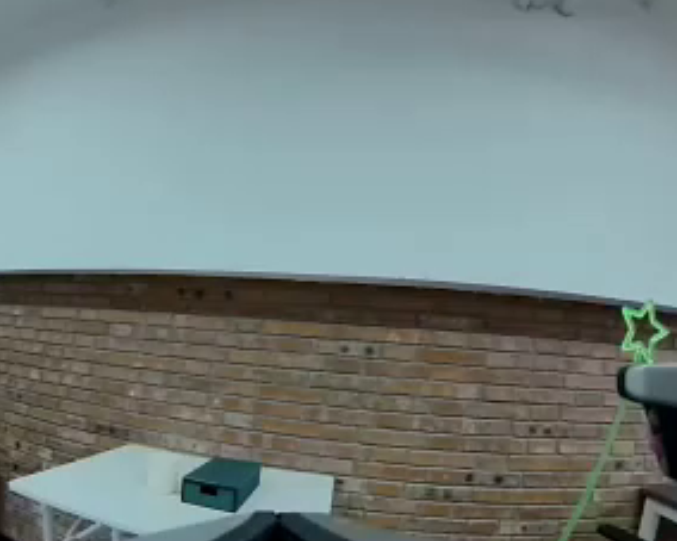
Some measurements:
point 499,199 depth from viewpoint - 122.1 centimetres
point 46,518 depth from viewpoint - 62.4 centimetres
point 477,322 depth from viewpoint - 125.3 centimetres
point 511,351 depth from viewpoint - 122.4 centimetres
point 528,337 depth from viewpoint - 123.7 centimetres
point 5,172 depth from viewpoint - 136.4 centimetres
